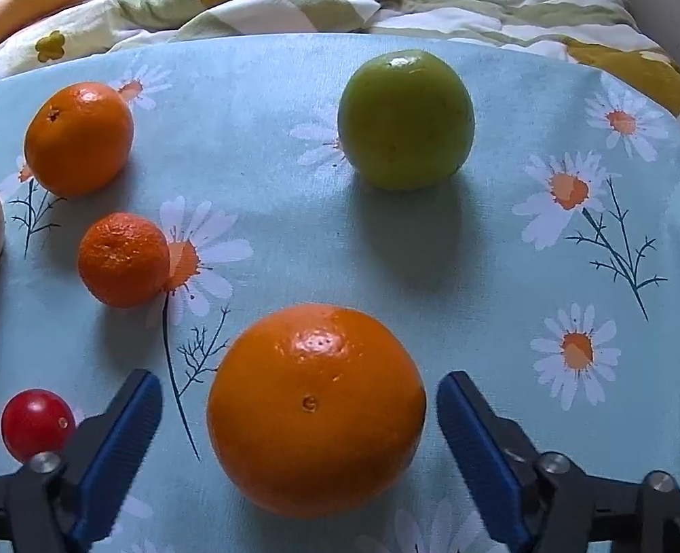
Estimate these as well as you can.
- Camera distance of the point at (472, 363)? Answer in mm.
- about 140 millimetres
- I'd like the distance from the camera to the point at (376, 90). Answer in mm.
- about 137 millimetres
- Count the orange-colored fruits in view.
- Three
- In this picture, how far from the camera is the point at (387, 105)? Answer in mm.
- about 136 millimetres
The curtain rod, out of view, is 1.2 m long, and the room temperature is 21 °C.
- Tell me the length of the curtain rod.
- The curtain rod is 1.2 m long.
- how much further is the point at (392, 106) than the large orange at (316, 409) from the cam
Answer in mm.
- about 47 millimetres
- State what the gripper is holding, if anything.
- Nothing
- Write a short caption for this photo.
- Colorful round produce sits on a light blue cloth printed with white daisies.
